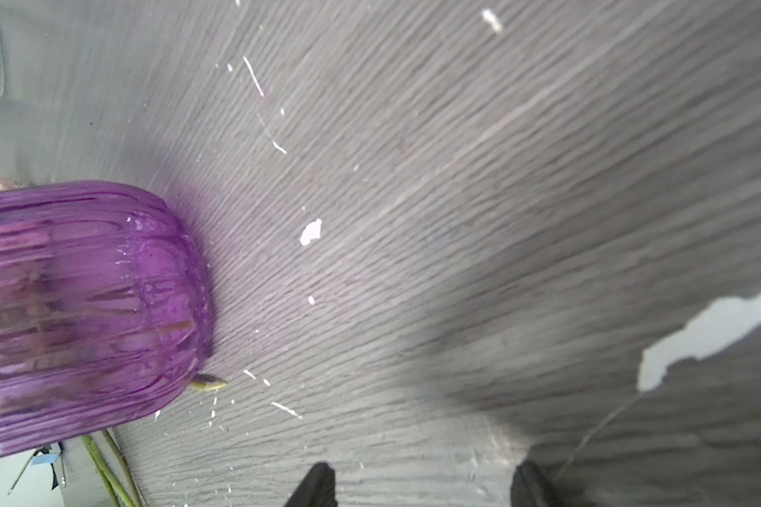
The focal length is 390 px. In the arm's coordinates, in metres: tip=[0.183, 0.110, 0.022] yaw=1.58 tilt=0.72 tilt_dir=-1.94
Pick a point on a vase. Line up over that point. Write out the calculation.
Vase: pixel (43, 322)
Where the gripper would land: (461, 444)
Gap right in the image ≈ -0.136 m
Gap up in the image ≈ 0.018 m
Image right, in the arm's axes = (cos(yaw), sin(yaw)) = (cos(1.58), sin(1.58)) = (-0.009, 1.000)
Image up, in the arm's axes = (-sin(yaw), cos(yaw)) = (-1.000, -0.009)
Move = gap right · image right + gap up · image up = -0.136 · (-0.009, 1.000) + 0.018 · (-1.000, -0.009) = (-0.017, -0.136) m
New position = tip + move = (0.183, 0.110) + (-0.017, -0.136) = (0.166, -0.026) m
Length of the move = √((-0.017)² + (-0.136)²) = 0.137 m
Lined up to begin with (within 0.02 m)? 0.137 ≥ 0.02, so no
